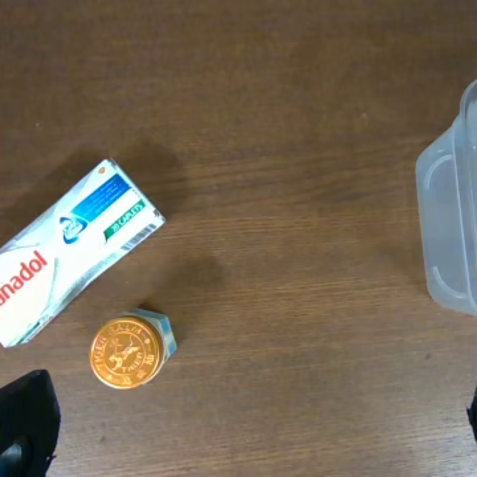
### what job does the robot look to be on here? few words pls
probably sorting items into a container

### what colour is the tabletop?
The tabletop is dark brown.

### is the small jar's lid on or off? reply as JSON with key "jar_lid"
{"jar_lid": "on"}

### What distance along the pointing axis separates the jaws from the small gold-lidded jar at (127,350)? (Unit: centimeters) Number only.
11

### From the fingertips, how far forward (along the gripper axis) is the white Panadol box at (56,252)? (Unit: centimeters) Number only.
15

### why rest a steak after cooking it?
Resting lets the juices settle so less runs out when you cut it.

